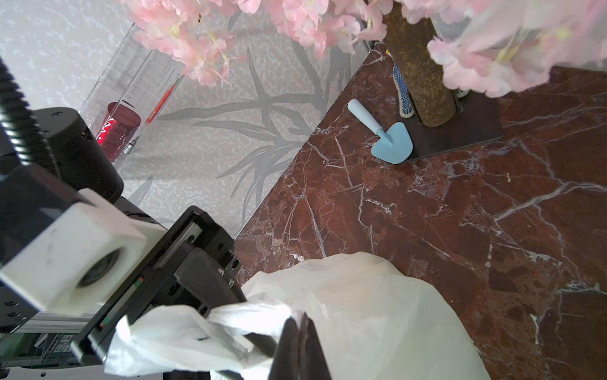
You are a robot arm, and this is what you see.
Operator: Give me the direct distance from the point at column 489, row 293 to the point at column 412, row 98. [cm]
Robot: 27
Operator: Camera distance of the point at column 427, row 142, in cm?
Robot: 41
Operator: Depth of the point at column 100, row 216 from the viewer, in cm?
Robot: 9
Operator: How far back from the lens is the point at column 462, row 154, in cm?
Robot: 37
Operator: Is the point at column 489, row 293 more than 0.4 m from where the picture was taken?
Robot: no
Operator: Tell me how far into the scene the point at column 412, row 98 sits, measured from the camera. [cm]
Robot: 38
